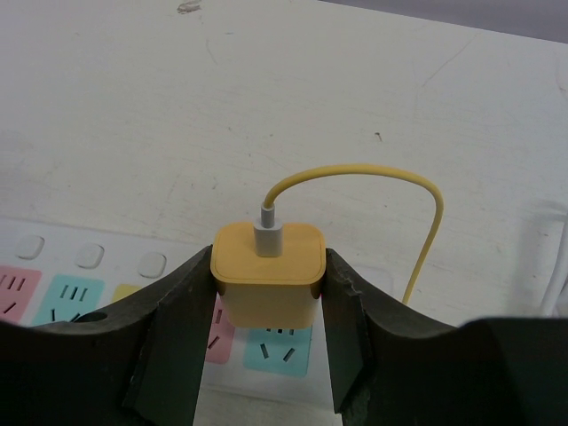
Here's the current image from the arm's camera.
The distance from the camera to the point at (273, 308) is 13.7 cm.
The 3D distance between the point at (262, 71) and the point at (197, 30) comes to 9.7 cm.
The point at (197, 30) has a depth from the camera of 36.3 cm.
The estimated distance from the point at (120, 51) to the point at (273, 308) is 34.0 cm.
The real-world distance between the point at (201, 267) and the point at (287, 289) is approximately 3.2 cm.
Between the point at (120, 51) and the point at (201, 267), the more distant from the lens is the point at (120, 51).
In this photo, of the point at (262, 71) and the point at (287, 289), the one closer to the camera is the point at (287, 289).
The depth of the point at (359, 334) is 7.4 cm.
